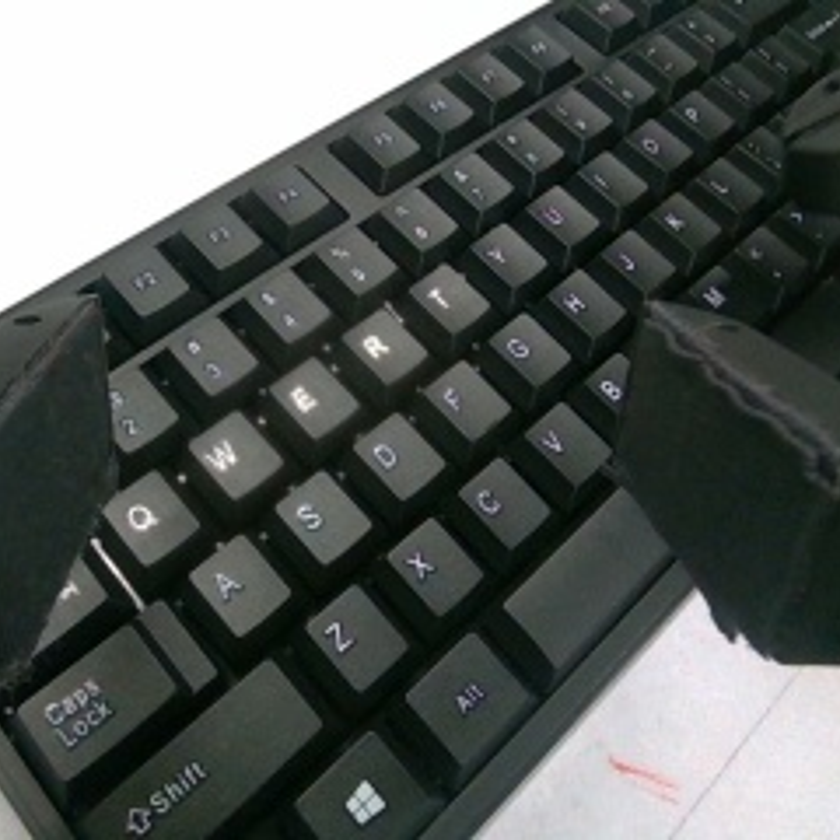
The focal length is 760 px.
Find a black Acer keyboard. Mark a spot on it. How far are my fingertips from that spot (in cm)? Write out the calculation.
Where the fingertips would meet: at (349, 387), depth: about 10.8 cm
Black Acer keyboard: at (372, 582), depth: about 13.6 cm
Forward = object depth - fingertip depth = 13.6 - 10.8 = 2.8 cm
Right of the fingertips: about 0.6 cm
Down from the fingertips: about 3.4 cm
Distance = sqrt(forward^2 + right^2 + down^2) = sqrt(2.8^2 + 0.6^2 + 3.4^2) = 4.4 cm
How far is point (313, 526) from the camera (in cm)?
13.4
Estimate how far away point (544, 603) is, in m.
0.13
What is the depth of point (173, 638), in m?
0.12
